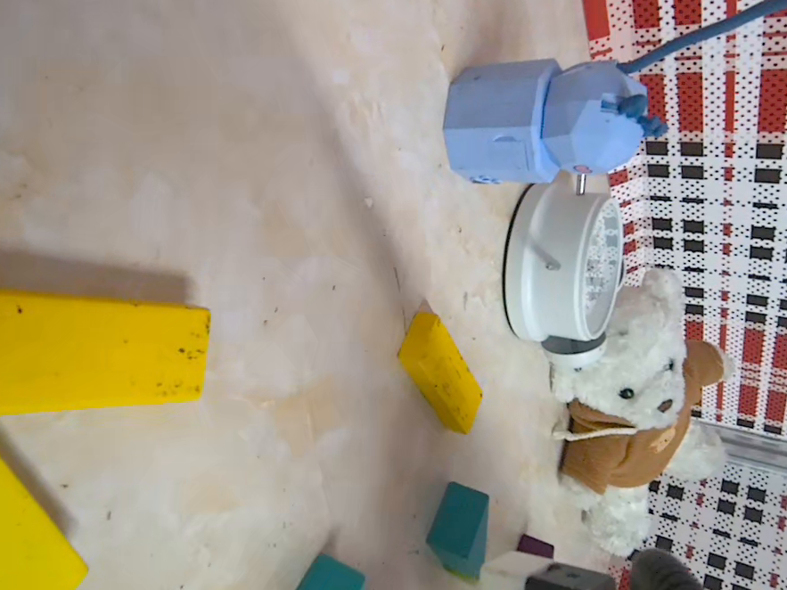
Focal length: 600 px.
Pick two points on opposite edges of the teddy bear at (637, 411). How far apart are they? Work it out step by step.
Real span ≈ 18.3 cm
Endpoints: (563, 453), (724, 364)
Span in the image = √((724 − 563)² + (453 − 364)²) = 184 px
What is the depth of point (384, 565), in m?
0.347
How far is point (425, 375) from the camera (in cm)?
33.1
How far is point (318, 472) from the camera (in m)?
0.285
